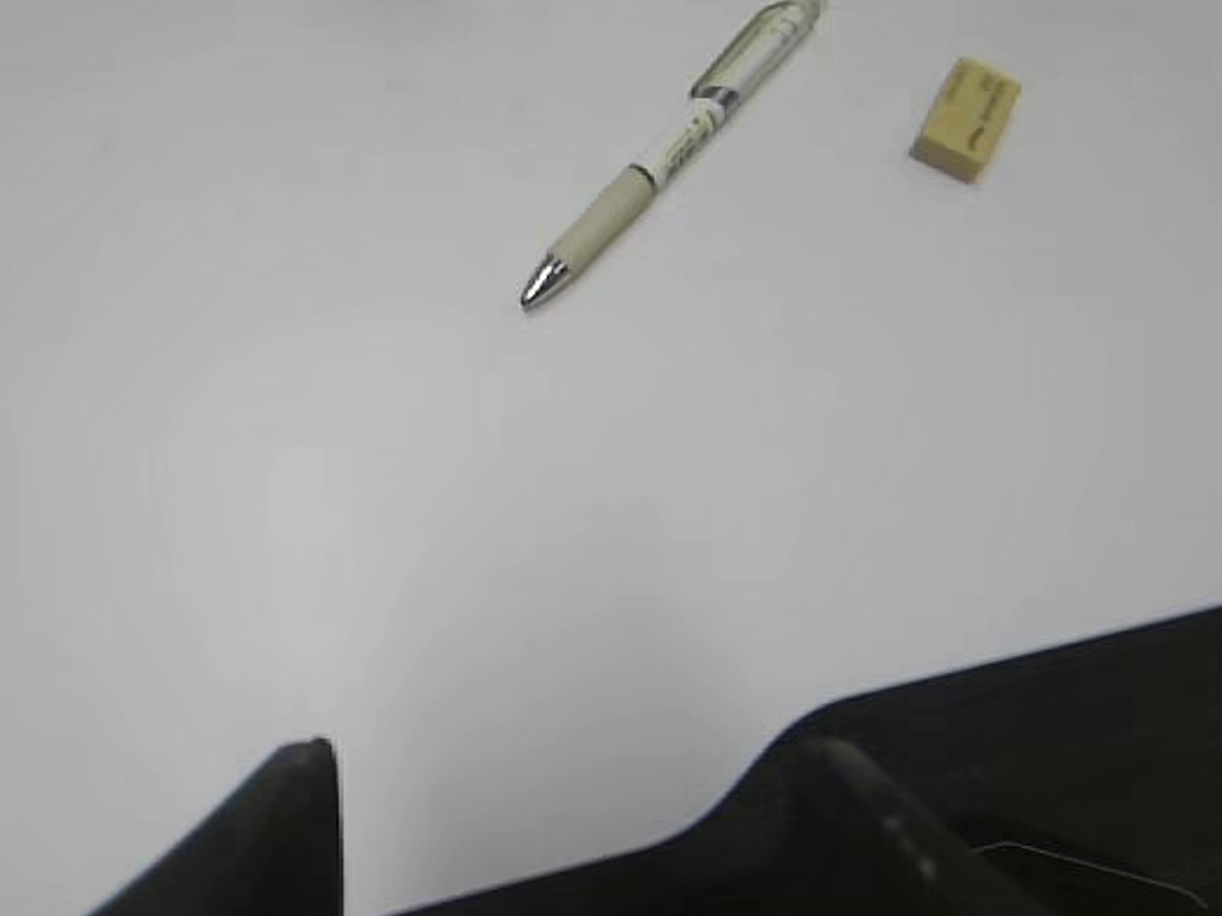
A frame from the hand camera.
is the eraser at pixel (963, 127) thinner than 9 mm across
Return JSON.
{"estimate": false}

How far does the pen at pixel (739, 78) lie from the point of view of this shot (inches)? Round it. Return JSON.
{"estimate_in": 14}

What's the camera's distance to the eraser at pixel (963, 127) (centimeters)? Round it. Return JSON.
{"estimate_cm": 35}

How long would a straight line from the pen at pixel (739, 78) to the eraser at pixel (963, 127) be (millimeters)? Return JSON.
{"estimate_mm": 68}

